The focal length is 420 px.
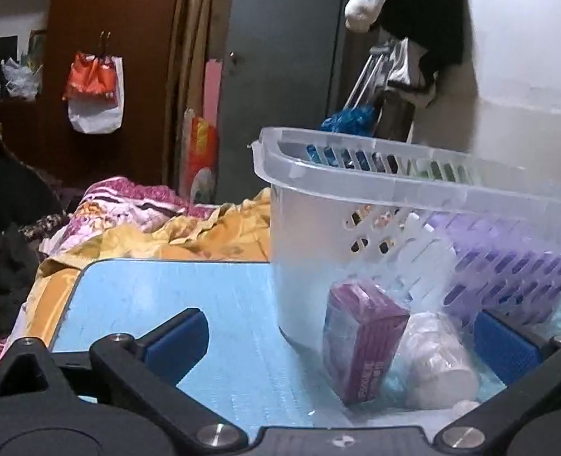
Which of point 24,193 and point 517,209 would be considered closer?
point 517,209

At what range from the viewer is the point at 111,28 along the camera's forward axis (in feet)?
6.730

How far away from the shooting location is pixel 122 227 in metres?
1.003

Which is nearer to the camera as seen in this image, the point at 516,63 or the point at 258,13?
the point at 516,63

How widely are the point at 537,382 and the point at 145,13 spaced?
2.494m

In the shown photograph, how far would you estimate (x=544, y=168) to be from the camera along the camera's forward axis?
99.0 centimetres

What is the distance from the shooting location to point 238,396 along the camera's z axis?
0.233 metres

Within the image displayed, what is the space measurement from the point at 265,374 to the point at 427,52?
139.0cm

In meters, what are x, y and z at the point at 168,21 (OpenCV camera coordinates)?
(-0.673, -1.156, 2.105)

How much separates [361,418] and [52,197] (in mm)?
1285

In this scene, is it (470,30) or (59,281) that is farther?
(470,30)

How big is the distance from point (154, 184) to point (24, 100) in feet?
3.291

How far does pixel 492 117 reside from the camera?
3.936 ft

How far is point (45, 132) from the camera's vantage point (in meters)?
2.177

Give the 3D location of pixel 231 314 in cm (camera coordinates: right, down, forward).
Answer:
(-3.9, 6.7, 31.8)

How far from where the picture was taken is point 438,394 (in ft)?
0.674

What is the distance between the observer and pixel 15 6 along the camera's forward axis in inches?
87.82

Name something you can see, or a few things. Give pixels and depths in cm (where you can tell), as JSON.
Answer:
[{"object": "light blue table", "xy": [161, 291], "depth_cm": 33.8}, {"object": "large purple pack", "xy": [501, 263], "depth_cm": 26.4}, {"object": "small purple box", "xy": [362, 338], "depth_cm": 21.5}, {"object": "clear plastic basket", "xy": [395, 179]}, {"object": "white roll", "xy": [437, 360], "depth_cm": 21.0}]
